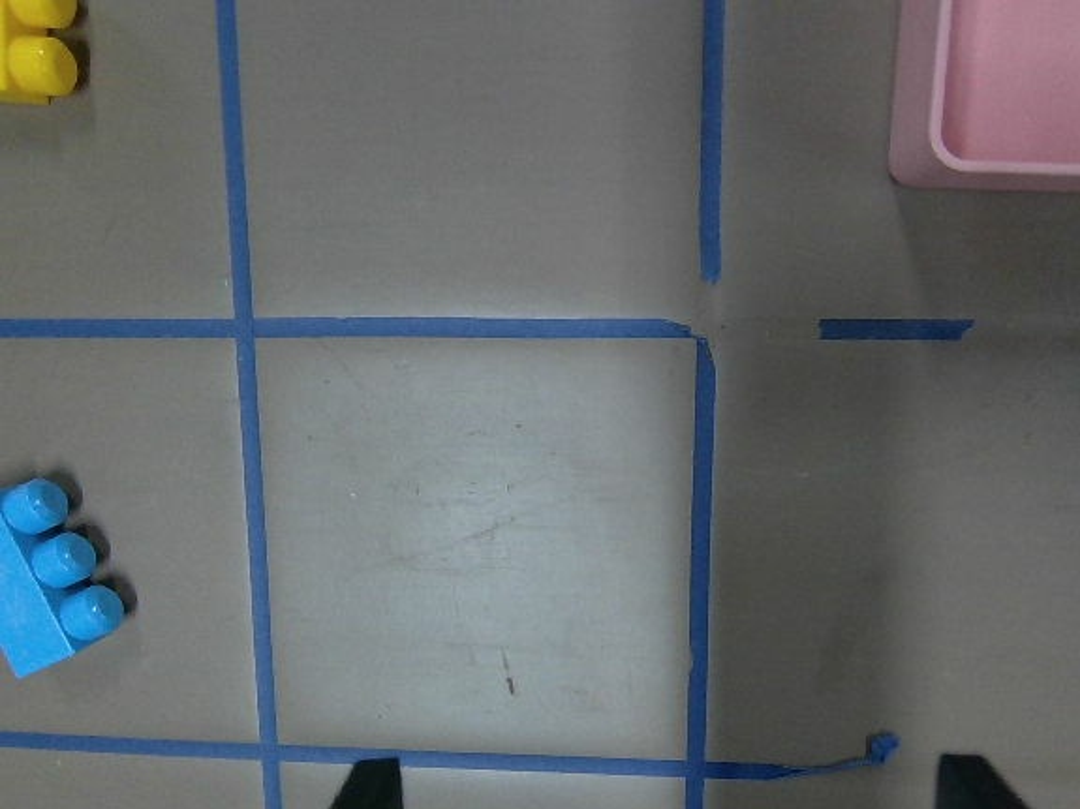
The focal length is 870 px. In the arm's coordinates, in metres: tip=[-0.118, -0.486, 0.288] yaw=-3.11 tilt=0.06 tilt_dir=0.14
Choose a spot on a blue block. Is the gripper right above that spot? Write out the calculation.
Blue block: at (57, 614)
Where the gripper would land: (670, 495)
Gap right in the image ≈ -0.322 m
Gap up in the image ≈ -0.056 m
Image right, in the arm's axes = (cos(yaw), sin(yaw)) = (cos(-3.11), sin(-3.11)) = (-1.000, -0.032)
Image up, in the arm's axes = (-sin(yaw), cos(yaw)) = (0.032, -1.000)
Move = gap right · image right + gap up · image up = -0.322 · (-1.000, -0.032) + (-0.056) · (0.032, -1.000) = (0.320, 0.066) m
Goal = tip + move = (-0.118, -0.486) + (0.320, 0.066) = (0.202, -0.420) m
Length of the move = √(0.320² + 0.066²) = 0.327 m
Lined up (within 0.02 m)? 0.327 ≥ 0.02, so no
